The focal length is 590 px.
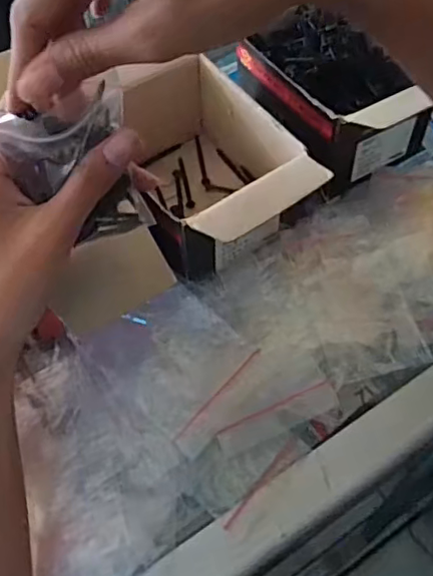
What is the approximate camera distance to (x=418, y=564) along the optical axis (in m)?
1.35

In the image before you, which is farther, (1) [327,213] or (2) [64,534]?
(1) [327,213]

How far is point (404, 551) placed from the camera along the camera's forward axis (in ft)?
4.47

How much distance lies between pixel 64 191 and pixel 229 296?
157 millimetres

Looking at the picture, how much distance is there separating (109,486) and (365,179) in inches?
10.09

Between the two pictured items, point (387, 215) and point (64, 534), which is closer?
point (64, 534)

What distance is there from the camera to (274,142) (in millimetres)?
363

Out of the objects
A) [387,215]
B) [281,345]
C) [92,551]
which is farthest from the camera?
[387,215]

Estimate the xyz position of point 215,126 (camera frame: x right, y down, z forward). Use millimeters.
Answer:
(0, -122, 430)

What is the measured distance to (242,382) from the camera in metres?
0.35

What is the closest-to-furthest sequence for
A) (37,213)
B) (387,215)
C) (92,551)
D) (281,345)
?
(37,213), (92,551), (281,345), (387,215)

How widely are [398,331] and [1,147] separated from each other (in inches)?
9.67

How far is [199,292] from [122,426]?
0.292 ft

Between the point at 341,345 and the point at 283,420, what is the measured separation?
2.12 inches

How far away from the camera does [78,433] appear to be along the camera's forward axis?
337 millimetres

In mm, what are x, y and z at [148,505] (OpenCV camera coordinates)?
(-35, 109, 323)

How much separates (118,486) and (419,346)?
0.18 metres

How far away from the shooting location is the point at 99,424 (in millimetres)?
339

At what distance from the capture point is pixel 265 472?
335mm

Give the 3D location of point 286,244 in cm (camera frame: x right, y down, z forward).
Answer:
(4.5, -2.9, 38.2)

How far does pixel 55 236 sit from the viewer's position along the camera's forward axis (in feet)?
0.79

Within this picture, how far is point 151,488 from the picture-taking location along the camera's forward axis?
32.6cm

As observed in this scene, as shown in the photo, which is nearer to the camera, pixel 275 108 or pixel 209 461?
pixel 209 461
